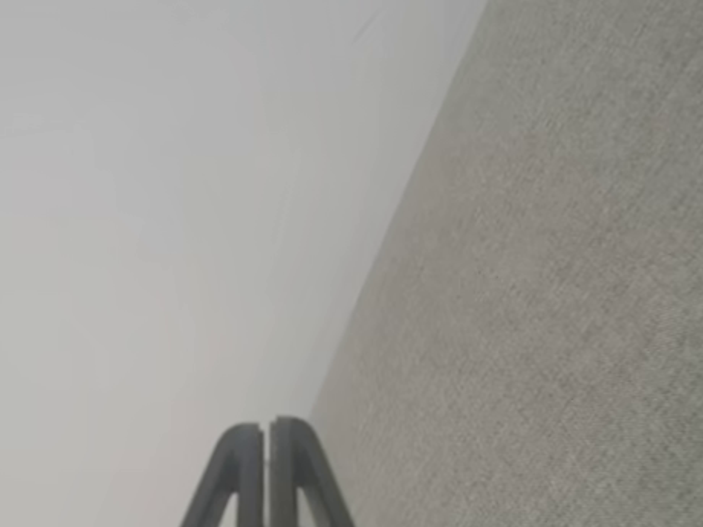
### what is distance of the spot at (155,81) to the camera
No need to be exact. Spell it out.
fifty-three centimetres

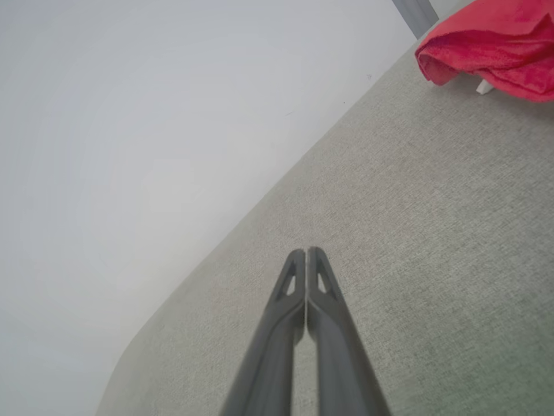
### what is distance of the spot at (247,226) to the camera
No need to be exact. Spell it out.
forty-three centimetres

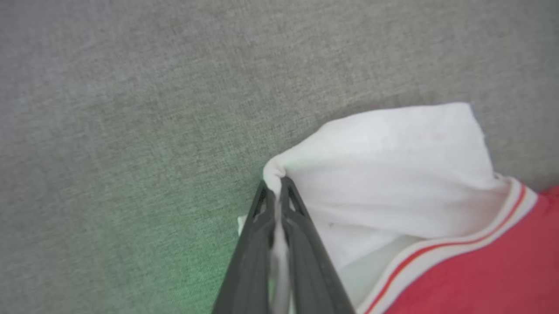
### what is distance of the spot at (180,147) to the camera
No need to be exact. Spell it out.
eleven centimetres

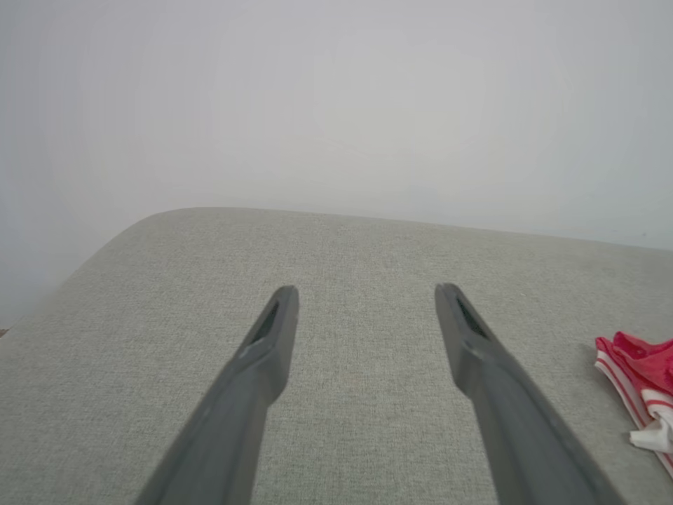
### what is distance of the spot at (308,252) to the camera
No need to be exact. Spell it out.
thirty-nine centimetres

